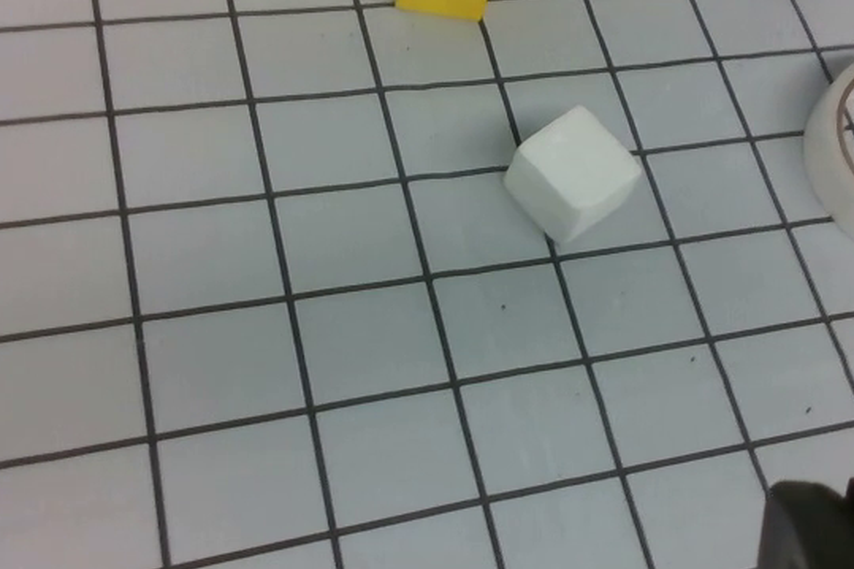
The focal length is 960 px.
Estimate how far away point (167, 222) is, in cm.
35.2
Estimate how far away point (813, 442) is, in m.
0.37
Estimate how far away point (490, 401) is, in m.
0.35
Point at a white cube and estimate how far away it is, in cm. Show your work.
Location: (572, 175)
Edge pixels: (527, 213), (614, 136)
Size in pixels = sqrt((614 - 527)**2 + (213 - 136)**2) = 116 px
True size ~ 4.4 cm
Depth = focal length * true size / size in pixels = 960 * 4.4 / 116 = 36.4 cm
